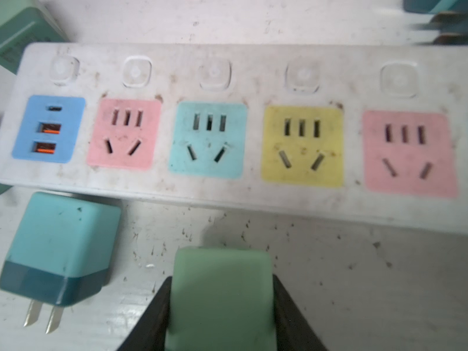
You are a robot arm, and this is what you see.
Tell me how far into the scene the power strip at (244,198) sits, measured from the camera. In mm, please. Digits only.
85
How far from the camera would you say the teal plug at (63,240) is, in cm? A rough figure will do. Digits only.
9
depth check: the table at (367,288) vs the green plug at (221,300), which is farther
table
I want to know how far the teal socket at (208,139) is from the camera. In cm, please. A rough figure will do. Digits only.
9
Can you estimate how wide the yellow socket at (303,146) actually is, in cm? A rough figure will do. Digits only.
3
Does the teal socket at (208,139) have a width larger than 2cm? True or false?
True.
